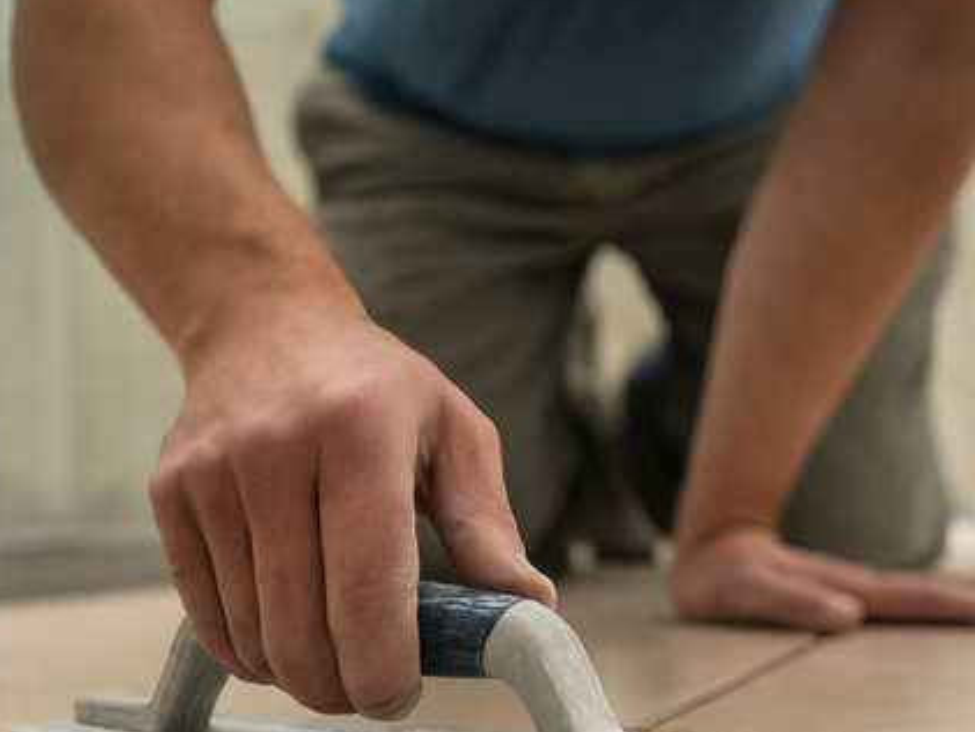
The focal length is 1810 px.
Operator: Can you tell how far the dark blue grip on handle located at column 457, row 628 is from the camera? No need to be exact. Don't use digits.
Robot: fifty-six centimetres
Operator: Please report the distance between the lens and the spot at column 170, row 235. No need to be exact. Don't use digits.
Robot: sixty-nine centimetres
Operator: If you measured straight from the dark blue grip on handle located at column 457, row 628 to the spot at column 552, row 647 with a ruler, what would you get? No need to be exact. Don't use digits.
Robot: three centimetres
